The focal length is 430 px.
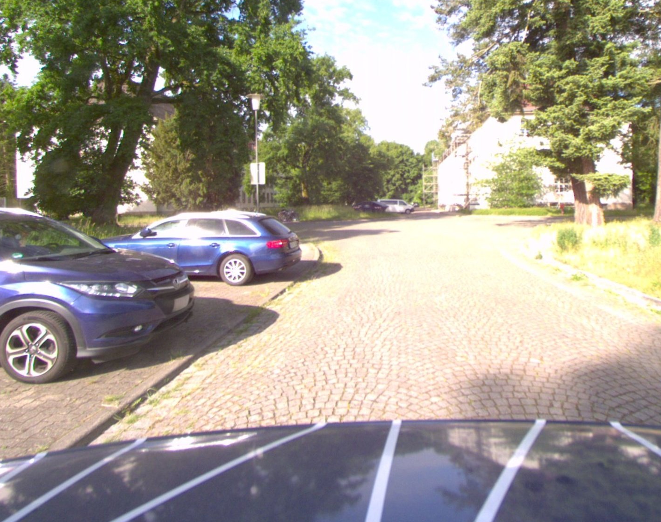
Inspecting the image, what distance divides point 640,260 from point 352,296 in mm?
6198

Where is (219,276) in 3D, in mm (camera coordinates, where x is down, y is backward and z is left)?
(263, -9068, 2083)

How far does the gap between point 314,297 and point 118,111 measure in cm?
1816

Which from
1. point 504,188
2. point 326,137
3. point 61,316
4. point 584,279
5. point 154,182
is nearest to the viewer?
point 61,316

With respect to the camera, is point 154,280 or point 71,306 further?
point 154,280

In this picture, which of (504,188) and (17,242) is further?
(504,188)

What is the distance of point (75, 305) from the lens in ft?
14.2

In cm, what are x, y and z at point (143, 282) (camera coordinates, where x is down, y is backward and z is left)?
(20, -497, 191)

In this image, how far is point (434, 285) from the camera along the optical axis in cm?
858

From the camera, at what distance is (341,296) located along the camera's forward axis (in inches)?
317

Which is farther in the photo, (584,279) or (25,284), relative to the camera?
(584,279)

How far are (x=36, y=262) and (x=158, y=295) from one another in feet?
6.89

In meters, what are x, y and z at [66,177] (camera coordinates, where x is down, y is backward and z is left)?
(-4.09, -22.17, 12.19)

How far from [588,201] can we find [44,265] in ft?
52.6

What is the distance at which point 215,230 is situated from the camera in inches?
401

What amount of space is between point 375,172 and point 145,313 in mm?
68524

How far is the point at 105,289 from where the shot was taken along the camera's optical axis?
4608mm

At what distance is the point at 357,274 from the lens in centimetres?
1043

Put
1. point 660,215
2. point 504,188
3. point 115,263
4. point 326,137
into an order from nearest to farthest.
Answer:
point 115,263, point 660,215, point 504,188, point 326,137

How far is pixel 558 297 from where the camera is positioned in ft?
23.4

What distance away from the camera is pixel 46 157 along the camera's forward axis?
2370 centimetres

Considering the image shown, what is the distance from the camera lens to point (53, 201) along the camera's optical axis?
25.7 meters

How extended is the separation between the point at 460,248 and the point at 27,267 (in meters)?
11.8
